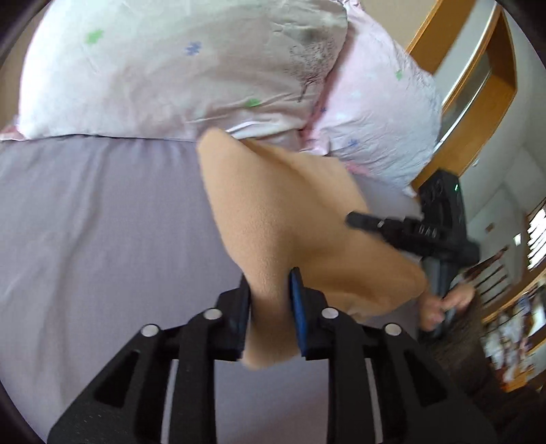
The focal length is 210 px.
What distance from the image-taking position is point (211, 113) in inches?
9.32

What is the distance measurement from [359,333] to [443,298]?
21.0 centimetres

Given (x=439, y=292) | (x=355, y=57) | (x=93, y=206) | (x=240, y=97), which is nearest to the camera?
(x=93, y=206)

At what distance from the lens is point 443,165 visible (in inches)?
49.36

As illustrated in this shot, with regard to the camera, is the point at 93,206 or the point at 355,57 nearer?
the point at 93,206

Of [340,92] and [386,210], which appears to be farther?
[386,210]

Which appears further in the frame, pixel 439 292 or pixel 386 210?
pixel 386 210

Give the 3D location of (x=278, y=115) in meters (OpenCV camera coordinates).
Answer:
(0.010, -0.163, 0.289)

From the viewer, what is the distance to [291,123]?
30.8cm

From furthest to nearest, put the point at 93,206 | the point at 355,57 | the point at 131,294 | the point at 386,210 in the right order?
the point at 386,210
the point at 355,57
the point at 93,206
the point at 131,294

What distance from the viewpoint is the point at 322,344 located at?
6.5 centimetres

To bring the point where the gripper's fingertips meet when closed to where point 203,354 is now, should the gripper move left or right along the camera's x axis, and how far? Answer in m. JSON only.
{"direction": "left", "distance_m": 0.021}

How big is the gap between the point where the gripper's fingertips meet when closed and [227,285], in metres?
0.052

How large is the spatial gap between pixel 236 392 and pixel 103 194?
213mm

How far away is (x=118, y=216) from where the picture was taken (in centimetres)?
15.5

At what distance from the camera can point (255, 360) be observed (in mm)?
99

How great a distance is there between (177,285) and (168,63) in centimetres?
23.2

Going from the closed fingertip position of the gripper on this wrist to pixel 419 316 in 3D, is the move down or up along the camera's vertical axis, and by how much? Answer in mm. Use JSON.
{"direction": "down", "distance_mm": 89}

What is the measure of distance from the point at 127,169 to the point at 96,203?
60 mm

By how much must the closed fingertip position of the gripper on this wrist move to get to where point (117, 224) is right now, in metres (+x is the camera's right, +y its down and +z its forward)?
(-0.137, -0.034, 0.020)

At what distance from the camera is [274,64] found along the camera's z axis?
227 millimetres

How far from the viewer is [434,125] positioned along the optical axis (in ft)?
1.302

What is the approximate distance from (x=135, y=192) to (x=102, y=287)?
104mm

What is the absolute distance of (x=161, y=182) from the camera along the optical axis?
203 mm

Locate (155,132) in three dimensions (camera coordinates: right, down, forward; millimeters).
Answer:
(-151, -118, 224)

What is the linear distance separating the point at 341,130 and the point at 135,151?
0.351 meters

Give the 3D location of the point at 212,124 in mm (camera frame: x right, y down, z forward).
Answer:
(-80, -135, 254)
